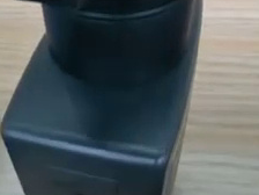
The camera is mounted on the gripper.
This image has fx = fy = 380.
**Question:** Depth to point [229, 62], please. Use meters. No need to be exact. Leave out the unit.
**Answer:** 0.24

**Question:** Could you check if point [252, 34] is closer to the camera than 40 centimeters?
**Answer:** Yes.

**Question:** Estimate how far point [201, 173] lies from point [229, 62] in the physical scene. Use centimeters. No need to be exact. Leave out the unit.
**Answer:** 8

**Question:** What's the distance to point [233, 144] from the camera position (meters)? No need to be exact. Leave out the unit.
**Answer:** 0.20

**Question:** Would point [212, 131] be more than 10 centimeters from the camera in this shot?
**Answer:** Yes.

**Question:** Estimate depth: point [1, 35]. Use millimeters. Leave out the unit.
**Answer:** 254

